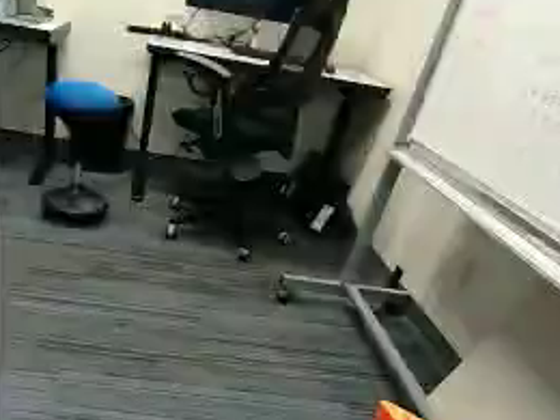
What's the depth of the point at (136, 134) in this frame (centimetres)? Approximately 316.4 cm
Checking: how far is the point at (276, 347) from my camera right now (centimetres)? Approximately 180.6 cm
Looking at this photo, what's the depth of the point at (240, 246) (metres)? Approximately 2.422 m
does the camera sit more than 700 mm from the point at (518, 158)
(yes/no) Yes
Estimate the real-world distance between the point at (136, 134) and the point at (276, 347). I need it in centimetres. Approximately 187.4 cm
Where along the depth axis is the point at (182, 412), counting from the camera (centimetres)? Approximately 137.0 cm
